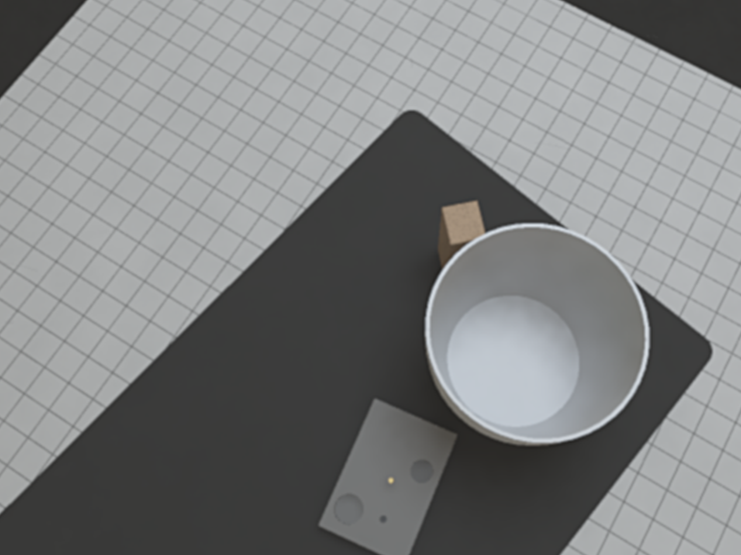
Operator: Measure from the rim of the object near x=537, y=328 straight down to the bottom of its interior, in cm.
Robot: 13.9
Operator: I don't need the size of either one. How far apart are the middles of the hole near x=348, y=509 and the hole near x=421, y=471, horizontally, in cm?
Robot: 7.1
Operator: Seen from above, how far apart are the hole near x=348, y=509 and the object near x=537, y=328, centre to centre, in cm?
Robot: 20.2
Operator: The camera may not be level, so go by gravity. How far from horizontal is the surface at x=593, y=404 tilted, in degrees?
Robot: 81
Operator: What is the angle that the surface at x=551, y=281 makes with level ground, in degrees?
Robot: 77
